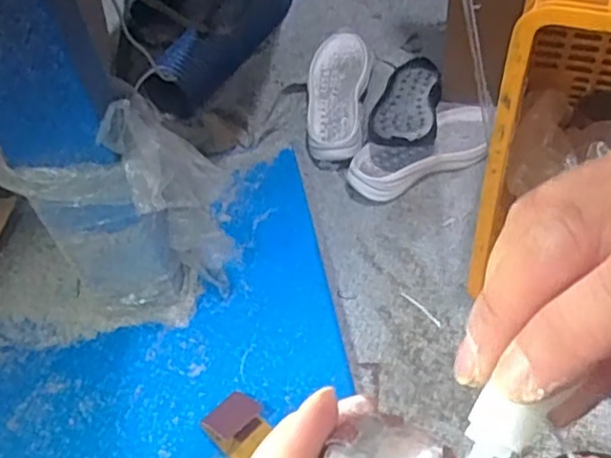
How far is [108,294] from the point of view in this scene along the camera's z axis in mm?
873

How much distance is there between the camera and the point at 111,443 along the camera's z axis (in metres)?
0.81

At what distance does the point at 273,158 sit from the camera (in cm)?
107.0

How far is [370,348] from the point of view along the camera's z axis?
2.953 ft

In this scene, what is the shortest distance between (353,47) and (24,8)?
72.4 cm

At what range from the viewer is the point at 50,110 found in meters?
0.64

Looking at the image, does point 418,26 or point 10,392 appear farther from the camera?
point 418,26

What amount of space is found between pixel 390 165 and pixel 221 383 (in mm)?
453

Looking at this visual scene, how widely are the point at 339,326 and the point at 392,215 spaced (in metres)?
0.22

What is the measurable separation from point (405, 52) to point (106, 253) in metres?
0.73

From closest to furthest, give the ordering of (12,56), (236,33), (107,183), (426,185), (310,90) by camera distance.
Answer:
(12,56), (107,183), (426,185), (310,90), (236,33)

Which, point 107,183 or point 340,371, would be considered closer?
point 107,183

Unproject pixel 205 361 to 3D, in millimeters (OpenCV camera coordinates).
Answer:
(-127, 169, 865)

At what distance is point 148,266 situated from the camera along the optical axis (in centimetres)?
84.8

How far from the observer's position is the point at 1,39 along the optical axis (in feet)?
1.90

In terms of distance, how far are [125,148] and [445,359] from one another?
0.48 m

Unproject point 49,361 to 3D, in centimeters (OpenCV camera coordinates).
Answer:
(-33.1, 17.1, 88.3)

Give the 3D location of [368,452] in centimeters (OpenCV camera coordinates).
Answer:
(1.7, 6.0, 18.1)

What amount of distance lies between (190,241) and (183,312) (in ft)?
0.37

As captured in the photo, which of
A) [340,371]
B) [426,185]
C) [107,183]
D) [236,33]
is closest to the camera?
[107,183]

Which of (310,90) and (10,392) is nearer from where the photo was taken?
(10,392)

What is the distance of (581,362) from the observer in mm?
149

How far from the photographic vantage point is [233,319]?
89.9 centimetres
